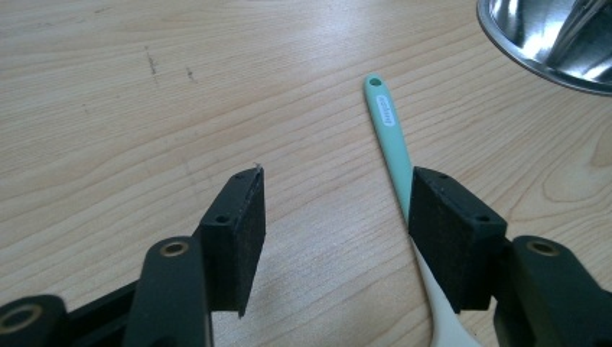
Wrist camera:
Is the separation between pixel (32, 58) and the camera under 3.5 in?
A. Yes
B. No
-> B.
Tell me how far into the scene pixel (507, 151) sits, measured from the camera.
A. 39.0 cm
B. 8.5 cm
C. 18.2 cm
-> C.
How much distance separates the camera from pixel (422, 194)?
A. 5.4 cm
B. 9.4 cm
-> B.
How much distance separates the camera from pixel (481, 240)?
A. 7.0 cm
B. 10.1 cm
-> A.
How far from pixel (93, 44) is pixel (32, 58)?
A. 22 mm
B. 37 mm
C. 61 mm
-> B.
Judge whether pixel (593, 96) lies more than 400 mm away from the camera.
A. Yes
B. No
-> B.
